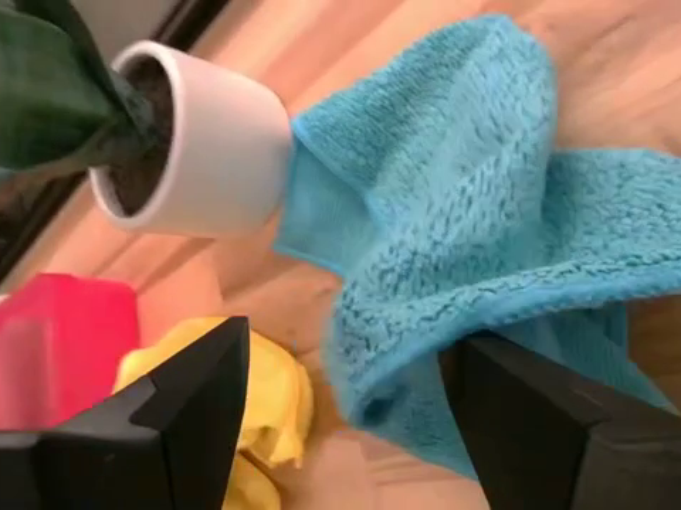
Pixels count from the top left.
**Would the surface at [24, 302] be farther from the viewpoint than the surface at [65, 80]? Answer yes or no.**
yes

**The surface at [380, 115] or the surface at [531, 123]: which one is farther away from the camera?**
surface at [380, 115]

**Pick the nearer of the surface at [2, 89] and the surface at [207, 44].**
surface at [2, 89]

